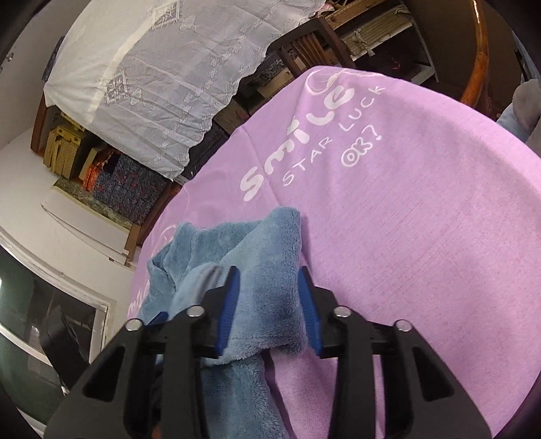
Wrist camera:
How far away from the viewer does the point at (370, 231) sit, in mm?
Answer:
149 millimetres.
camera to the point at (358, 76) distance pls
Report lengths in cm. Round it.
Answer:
25 centimetres.
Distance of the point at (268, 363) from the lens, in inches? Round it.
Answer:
6 inches.
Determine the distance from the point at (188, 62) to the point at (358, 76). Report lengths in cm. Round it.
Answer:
87 centimetres.
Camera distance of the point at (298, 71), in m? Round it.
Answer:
0.75 metres.
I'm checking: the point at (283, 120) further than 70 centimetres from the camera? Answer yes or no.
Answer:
No.
